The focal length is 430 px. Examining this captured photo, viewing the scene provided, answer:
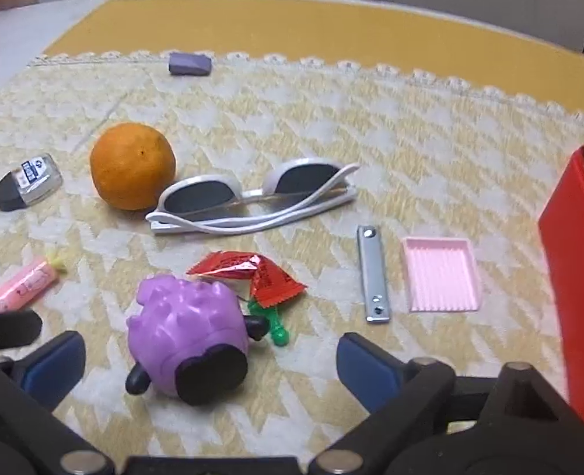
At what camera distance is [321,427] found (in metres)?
0.185

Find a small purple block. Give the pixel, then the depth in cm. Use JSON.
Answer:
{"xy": [189, 63], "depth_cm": 36.4}

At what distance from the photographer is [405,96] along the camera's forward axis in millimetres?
355

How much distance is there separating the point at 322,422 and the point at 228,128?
0.732ft

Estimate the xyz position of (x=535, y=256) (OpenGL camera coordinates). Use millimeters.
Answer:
(160, -12, -251)

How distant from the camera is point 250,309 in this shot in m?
0.215

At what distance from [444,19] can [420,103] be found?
0.213 metres

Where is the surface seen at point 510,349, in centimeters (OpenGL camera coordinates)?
(12.2, -5.9, -21.1)

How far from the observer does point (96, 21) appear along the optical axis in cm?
47.5

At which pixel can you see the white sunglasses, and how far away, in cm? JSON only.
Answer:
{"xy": [252, 199], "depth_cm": 27.1}

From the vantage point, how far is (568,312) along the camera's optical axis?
212mm

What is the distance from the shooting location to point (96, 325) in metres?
0.213

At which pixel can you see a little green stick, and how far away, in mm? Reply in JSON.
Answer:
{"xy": [276, 325], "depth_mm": 211}

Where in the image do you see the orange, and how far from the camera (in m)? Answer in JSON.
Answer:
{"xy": [132, 172], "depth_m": 0.232}

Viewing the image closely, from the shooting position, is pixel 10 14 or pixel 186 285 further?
pixel 10 14

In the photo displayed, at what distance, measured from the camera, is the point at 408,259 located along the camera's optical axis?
240 mm

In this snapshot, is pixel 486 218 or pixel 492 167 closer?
pixel 486 218

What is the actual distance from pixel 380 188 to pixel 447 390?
8.27 inches

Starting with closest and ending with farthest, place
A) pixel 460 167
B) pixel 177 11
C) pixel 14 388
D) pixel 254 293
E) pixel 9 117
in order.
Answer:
pixel 14 388 < pixel 254 293 < pixel 460 167 < pixel 9 117 < pixel 177 11

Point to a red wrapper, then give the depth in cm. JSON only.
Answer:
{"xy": [252, 271], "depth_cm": 21.6}

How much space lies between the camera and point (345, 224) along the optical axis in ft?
0.862

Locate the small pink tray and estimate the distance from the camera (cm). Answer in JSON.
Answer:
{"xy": [441, 271], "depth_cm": 23.8}

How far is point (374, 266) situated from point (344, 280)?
0.018 meters
